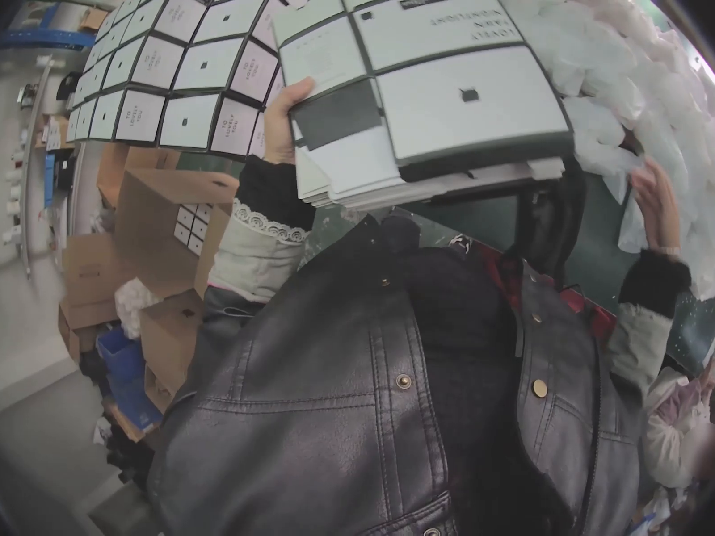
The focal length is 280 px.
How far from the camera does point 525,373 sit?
16.0 centimetres

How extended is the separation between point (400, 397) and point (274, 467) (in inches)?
3.41

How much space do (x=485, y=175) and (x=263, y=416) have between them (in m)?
0.250

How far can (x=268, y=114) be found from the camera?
0.225m

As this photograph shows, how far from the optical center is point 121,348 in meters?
1.557

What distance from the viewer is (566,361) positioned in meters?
0.174

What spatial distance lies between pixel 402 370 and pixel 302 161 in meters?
0.191

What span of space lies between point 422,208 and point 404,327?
39.4 cm

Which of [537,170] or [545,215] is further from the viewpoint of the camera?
[545,215]

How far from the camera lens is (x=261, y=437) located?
0.433 ft

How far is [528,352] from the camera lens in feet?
0.581

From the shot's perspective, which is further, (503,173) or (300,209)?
(300,209)

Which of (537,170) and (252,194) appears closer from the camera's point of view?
(537,170)

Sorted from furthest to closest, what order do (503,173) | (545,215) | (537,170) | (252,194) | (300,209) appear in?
1. (545,215)
2. (300,209)
3. (252,194)
4. (503,173)
5. (537,170)

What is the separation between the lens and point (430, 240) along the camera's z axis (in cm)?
114.1

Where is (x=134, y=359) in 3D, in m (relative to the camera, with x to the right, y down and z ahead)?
(-1.736, 0.713, 1.542)

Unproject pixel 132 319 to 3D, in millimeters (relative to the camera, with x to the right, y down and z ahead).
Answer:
(-1596, 364, 1449)

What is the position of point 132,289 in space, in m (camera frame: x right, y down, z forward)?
(-1.547, 0.143, 1.424)

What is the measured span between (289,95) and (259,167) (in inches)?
3.07

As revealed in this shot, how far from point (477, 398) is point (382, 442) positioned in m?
0.070

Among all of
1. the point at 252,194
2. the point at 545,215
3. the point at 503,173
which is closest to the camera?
the point at 503,173

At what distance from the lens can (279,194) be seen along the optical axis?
0.842ft

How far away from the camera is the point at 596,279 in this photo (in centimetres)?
44.1
